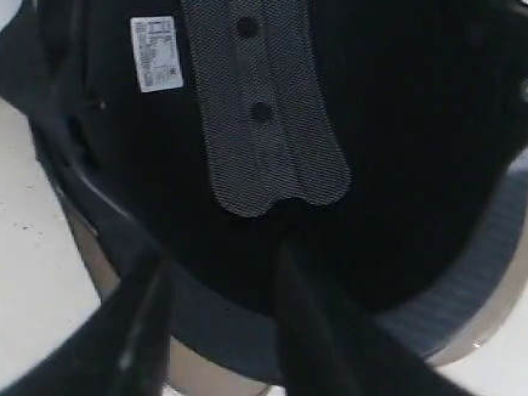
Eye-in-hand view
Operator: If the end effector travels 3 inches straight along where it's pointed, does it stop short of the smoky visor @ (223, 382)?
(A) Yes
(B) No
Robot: A
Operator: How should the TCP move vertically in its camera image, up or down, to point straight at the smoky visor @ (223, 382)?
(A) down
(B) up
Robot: A
